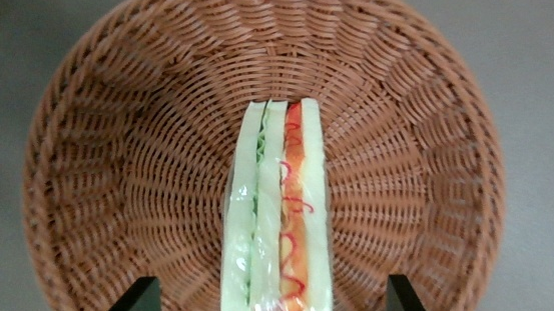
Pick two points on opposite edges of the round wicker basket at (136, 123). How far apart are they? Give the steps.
True span ≈ 28.9 cm
Opposite edges: (24, 173), (502, 173)
Span in the image = 502 − 24 = 478 px
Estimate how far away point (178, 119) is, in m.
0.27
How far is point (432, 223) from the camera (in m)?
0.28
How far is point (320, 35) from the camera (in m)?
0.26
